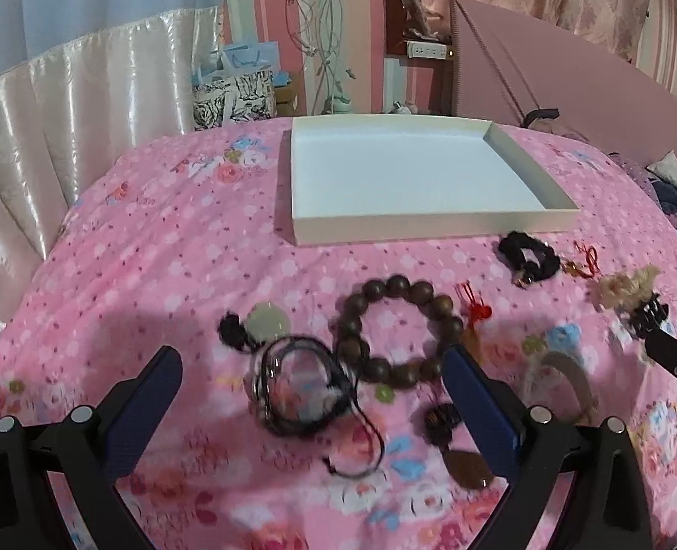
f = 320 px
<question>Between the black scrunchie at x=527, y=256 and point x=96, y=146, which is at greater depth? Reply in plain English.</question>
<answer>Of the black scrunchie at x=527, y=256 and point x=96, y=146, the one farther from the camera is point x=96, y=146.</answer>
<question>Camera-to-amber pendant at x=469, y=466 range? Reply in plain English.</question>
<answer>The distance from the camera to the amber pendant at x=469, y=466 comes out to 6.2 inches.</answer>
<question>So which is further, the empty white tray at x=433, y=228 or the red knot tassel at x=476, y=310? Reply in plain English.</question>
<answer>Of the empty white tray at x=433, y=228 and the red knot tassel at x=476, y=310, the one with the larger depth is the empty white tray.</answer>
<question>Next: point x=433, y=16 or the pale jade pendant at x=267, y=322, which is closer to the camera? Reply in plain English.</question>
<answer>Measured from the camera, the closer of point x=433, y=16 and the pale jade pendant at x=267, y=322 is the pale jade pendant at x=267, y=322.</answer>
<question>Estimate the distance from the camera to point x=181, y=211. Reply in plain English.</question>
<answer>Point x=181, y=211 is at a depth of 12.2 inches.</answer>
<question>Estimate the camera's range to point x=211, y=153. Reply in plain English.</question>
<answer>Point x=211, y=153 lies at roughly 15.7 inches from the camera.</answer>
